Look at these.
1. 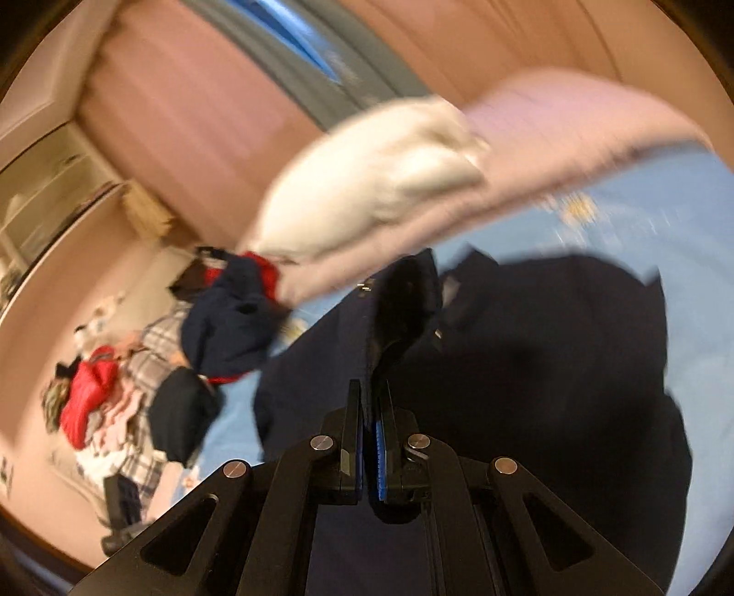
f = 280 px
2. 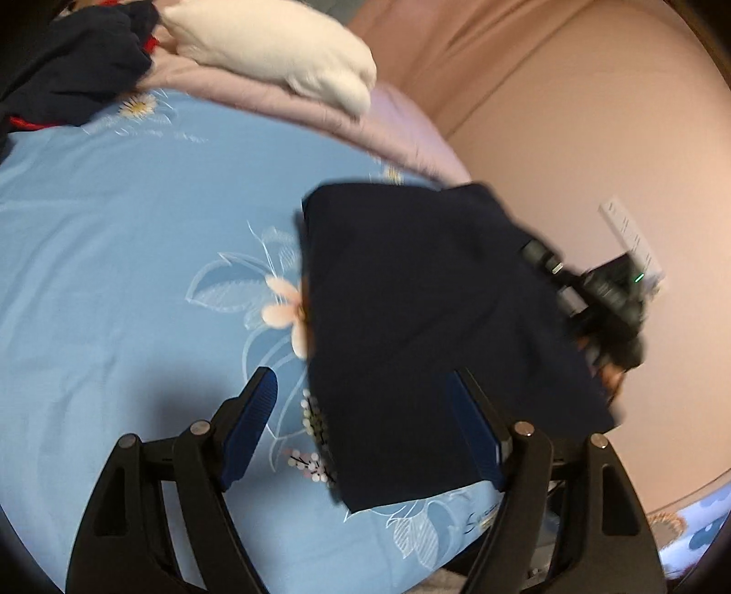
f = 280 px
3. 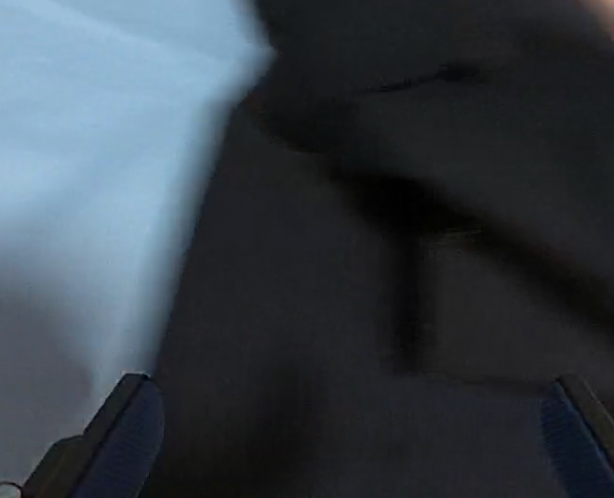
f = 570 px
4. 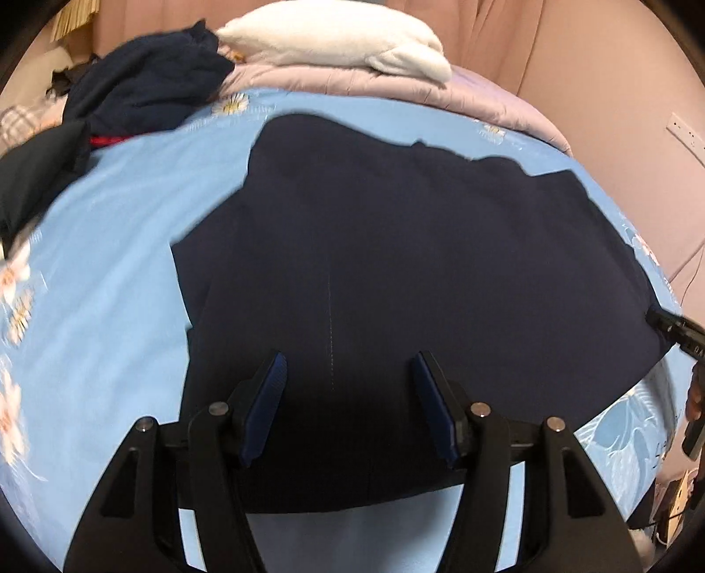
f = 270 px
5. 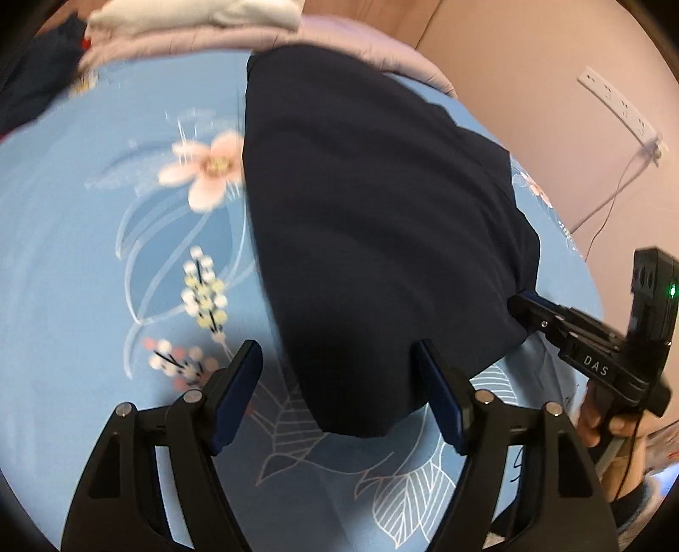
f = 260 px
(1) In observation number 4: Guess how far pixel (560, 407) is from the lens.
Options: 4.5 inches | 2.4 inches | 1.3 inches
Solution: 4.5 inches
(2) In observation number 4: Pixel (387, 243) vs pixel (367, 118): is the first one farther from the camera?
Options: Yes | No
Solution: No
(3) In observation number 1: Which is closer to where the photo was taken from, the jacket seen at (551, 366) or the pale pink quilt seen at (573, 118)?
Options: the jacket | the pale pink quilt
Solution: the jacket
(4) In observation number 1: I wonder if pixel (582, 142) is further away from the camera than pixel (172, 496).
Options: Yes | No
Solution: No
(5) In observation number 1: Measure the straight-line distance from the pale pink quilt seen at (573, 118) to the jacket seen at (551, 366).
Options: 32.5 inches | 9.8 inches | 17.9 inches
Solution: 17.9 inches
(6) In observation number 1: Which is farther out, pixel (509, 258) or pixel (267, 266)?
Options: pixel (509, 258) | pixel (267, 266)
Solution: pixel (267, 266)
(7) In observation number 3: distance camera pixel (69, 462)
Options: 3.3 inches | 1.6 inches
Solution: 3.3 inches
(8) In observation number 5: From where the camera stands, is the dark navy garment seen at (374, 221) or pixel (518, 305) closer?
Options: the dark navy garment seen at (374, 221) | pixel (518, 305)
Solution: the dark navy garment seen at (374, 221)
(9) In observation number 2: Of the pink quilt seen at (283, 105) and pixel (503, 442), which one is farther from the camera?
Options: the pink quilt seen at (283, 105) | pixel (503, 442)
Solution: the pink quilt seen at (283, 105)
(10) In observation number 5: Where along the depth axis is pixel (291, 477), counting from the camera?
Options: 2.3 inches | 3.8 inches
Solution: 3.8 inches
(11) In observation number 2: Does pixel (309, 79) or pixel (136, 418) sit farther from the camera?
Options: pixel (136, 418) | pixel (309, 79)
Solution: pixel (309, 79)
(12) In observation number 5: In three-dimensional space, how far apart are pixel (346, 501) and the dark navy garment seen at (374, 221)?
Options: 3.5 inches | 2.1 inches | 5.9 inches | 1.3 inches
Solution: 5.9 inches
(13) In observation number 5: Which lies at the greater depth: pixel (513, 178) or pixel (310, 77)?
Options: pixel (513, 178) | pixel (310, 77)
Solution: pixel (513, 178)
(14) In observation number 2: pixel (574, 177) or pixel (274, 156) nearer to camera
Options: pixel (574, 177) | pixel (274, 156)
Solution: pixel (274, 156)
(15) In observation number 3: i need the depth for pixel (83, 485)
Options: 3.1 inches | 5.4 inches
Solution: 3.1 inches
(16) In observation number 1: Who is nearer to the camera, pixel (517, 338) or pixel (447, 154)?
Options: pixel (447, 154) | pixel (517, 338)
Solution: pixel (517, 338)
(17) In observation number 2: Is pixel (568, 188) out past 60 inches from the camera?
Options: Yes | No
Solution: No
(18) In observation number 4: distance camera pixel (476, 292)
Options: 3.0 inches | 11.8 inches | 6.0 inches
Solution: 6.0 inches
